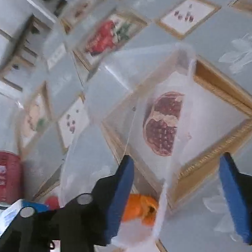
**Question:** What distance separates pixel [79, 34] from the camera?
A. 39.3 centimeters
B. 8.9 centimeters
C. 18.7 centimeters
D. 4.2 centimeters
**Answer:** A

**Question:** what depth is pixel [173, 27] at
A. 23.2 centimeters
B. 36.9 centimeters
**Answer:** A

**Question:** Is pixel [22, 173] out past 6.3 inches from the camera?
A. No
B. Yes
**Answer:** B

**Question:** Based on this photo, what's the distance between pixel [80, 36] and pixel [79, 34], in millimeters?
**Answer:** 17 millimeters

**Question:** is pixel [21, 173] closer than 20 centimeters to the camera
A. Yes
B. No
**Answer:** B

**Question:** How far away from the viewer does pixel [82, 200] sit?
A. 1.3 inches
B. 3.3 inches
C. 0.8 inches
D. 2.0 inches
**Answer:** B

